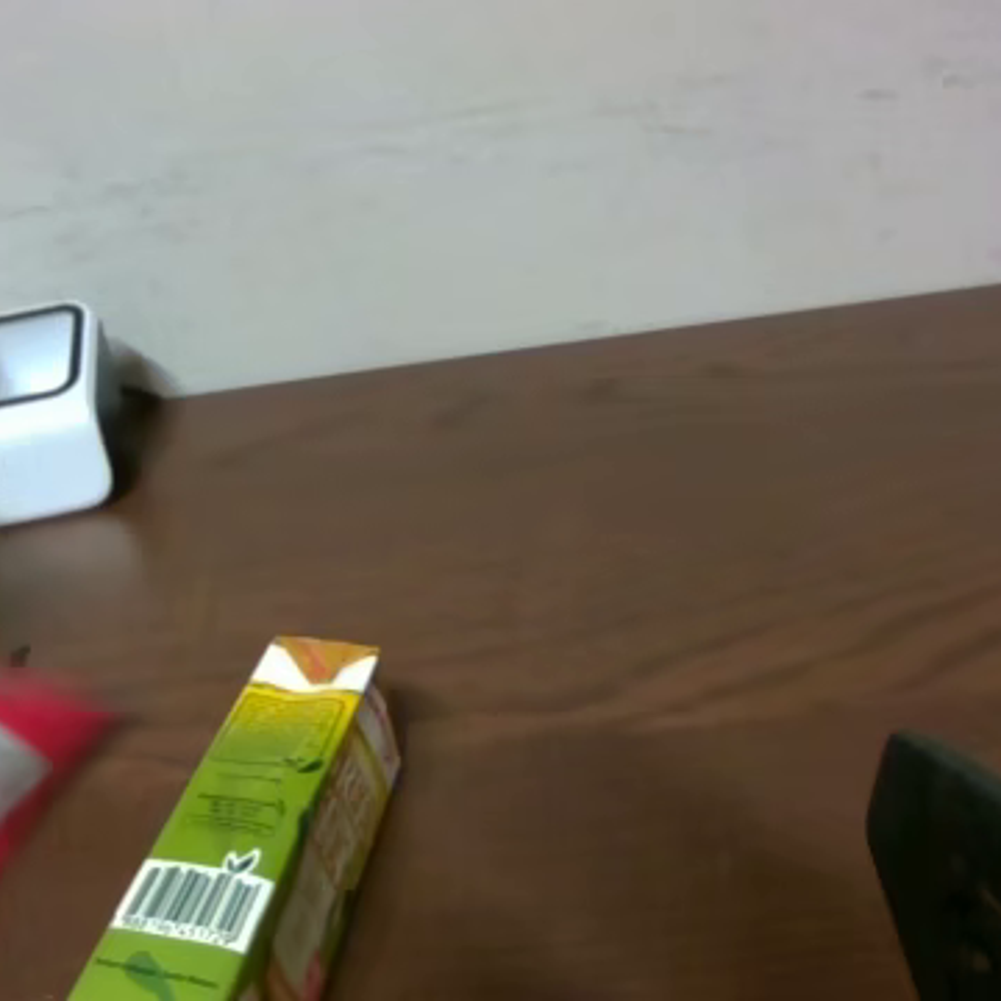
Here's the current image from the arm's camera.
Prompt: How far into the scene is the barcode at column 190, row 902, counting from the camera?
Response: approx. 21.8 centimeters

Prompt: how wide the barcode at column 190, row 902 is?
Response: approx. 1.8 centimeters

